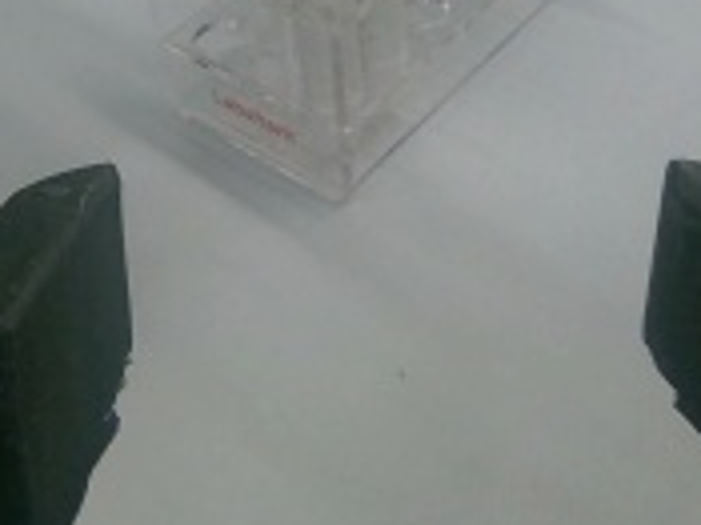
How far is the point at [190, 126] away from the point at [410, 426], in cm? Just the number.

14.1

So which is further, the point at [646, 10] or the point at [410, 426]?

point at [646, 10]

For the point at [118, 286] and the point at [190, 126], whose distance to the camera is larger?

point at [190, 126]

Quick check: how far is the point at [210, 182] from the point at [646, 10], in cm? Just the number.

18.4

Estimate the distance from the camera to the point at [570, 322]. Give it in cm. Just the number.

25.2

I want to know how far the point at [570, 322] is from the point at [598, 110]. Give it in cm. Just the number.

9.1

